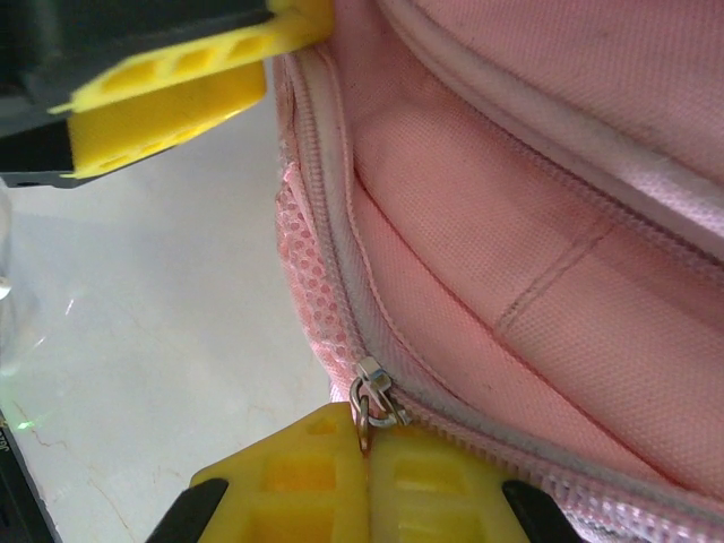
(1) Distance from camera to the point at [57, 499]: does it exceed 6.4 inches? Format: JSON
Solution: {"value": true}
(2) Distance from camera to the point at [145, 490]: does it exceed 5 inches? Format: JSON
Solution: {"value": true}
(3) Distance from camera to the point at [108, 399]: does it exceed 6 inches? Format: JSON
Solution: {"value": true}
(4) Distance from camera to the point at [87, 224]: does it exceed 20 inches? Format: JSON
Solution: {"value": false}
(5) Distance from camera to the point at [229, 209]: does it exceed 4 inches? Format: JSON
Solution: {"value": true}
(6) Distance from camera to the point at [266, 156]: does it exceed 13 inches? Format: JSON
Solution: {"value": false}
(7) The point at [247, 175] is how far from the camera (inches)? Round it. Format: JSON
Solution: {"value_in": 8}
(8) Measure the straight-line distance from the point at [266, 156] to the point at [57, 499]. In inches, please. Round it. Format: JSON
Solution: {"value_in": 10}
